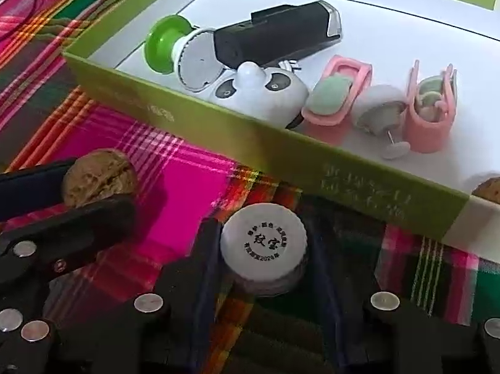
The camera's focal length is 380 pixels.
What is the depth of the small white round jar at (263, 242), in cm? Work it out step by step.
Real span ≈ 2.9 cm
Edges: (257, 203), (272, 295)
Apparent span = √((272 − 257)² + (295 − 203)²) = 93 px
Distance from the camera = focal length × real span / apparent span = 380 × 2.9 / 93 = 11.8 cm
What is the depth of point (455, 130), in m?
0.161
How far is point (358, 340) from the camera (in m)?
0.069
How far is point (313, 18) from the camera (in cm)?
18.8
